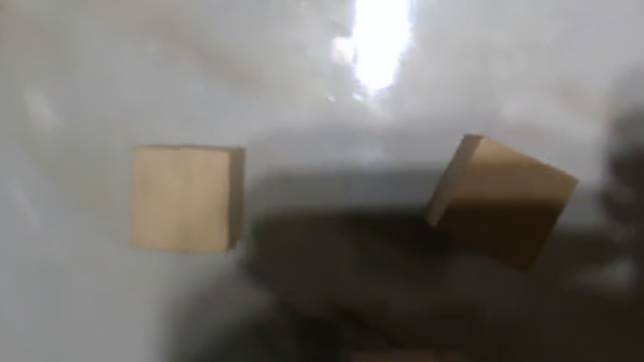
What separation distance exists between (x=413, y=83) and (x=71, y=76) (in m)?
0.110

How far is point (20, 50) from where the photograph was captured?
255 mm

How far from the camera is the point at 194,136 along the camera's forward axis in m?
0.257

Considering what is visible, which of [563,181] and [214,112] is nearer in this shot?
[563,181]

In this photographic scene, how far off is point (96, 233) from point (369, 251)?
0.090m

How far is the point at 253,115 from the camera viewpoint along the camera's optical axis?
0.256 meters

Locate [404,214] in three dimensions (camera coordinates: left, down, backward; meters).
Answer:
(-0.027, 0.011, -0.259)

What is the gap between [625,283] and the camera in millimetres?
260

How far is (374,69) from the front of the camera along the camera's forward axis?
0.837 feet

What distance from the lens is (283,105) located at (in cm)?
25.6

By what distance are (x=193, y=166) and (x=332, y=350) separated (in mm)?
81

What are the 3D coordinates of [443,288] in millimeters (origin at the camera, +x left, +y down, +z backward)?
(-40, 35, -261)

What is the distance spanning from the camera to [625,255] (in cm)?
25.9

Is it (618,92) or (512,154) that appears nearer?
(512,154)

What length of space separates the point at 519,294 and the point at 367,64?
8.9cm

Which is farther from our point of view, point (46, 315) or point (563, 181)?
point (46, 315)

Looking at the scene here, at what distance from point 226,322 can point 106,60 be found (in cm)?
9.4

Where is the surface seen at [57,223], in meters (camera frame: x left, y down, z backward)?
(0.088, 0.014, -0.260)

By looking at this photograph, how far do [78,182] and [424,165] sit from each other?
113 millimetres

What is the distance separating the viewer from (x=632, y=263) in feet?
0.852

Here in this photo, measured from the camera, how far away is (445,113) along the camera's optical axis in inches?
10.08
